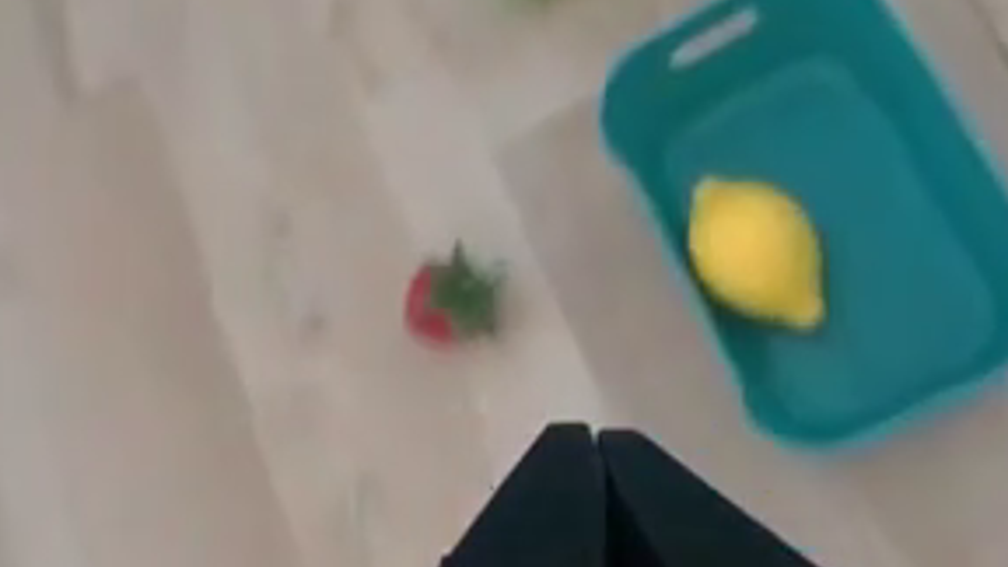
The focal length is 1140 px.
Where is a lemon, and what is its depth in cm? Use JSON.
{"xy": [754, 243], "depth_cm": 38.2}
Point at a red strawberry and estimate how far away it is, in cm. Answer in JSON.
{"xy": [449, 285], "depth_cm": 42.8}
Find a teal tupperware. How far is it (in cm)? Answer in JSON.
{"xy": [778, 92], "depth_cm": 42.9}
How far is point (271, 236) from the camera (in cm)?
49.4
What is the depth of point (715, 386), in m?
0.417
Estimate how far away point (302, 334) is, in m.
0.478
